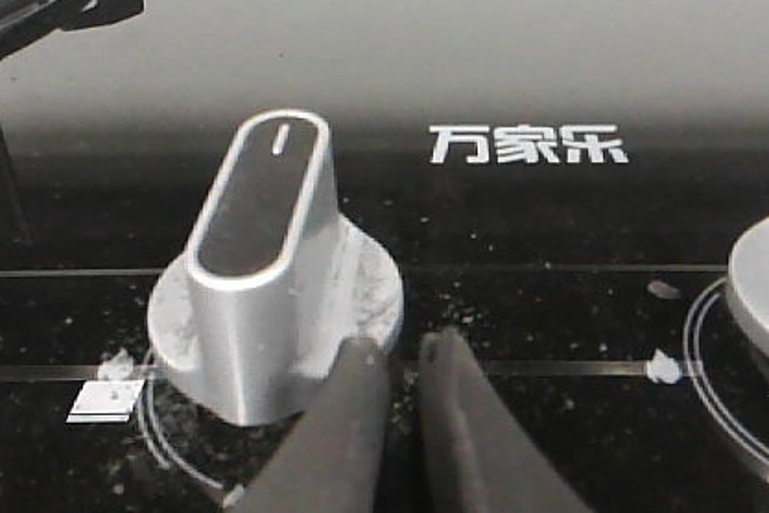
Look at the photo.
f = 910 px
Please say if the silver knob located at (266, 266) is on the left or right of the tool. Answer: Left
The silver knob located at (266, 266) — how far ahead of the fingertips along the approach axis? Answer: 1.4 cm
